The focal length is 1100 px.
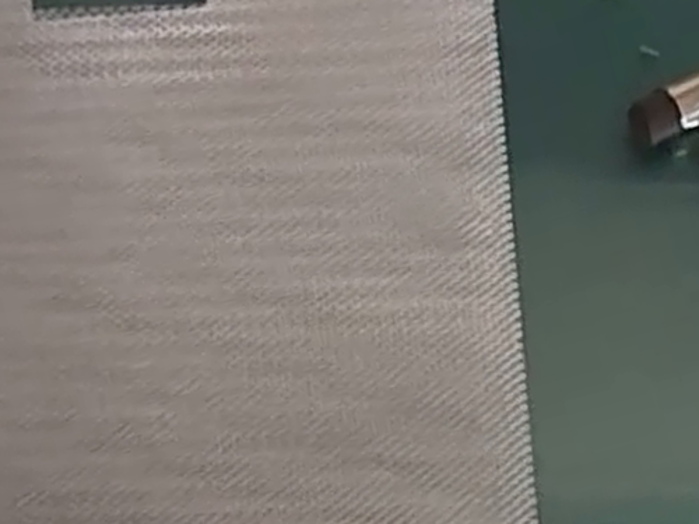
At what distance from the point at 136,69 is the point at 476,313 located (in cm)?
17.9

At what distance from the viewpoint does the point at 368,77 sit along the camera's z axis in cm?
46.6

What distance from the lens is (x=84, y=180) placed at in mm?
477

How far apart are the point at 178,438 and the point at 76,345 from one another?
0.193 ft

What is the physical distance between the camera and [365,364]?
1.470ft

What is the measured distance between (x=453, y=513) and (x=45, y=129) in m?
0.24

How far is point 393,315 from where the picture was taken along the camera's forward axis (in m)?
0.45

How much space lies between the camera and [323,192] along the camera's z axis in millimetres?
464

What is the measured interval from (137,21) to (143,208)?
3.23 inches

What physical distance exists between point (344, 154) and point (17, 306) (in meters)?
0.15

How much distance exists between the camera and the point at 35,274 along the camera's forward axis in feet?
1.55

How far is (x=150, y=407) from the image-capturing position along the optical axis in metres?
0.46

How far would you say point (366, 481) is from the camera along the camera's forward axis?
441mm

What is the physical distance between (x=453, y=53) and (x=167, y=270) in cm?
15.0

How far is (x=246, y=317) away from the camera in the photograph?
0.46 meters

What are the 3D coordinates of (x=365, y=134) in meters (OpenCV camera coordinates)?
(0.007, -0.053, 0.464)

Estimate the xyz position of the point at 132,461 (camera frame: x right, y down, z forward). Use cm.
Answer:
(-8.7, 8.1, 45.3)

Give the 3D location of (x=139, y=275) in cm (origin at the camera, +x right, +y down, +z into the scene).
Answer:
(-8.6, 0.6, 46.6)
